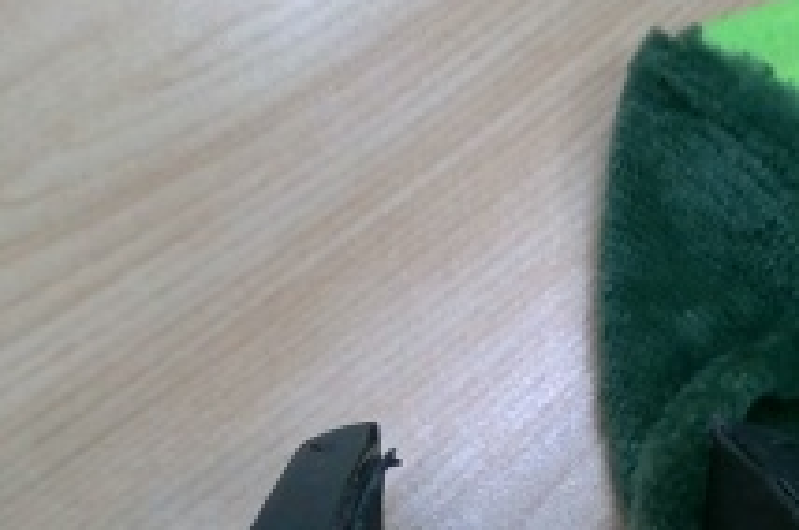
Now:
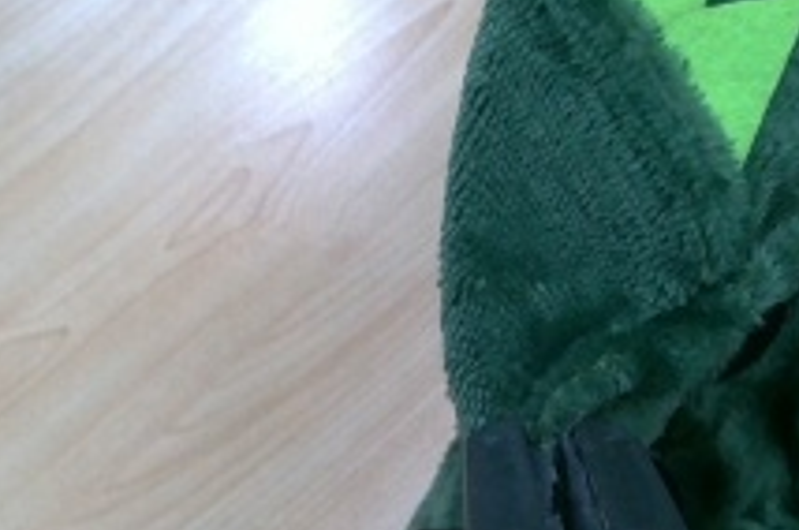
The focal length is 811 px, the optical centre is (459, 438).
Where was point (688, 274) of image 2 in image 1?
moved
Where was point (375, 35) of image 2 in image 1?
out of view
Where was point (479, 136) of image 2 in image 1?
moved
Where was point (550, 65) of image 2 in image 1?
moved
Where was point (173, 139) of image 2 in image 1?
out of view
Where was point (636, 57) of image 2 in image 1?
moved
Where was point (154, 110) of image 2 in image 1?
out of view
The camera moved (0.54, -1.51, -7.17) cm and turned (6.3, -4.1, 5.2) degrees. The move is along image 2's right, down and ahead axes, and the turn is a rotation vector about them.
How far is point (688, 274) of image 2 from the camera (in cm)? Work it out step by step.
Match in image 1: it moved, so can't triangulate
Estimated depth ≈ 9.8 cm
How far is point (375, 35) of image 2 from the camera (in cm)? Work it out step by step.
Match in image 1: out of view, so can't triangulate
Estimated depth ≈ 27.6 cm
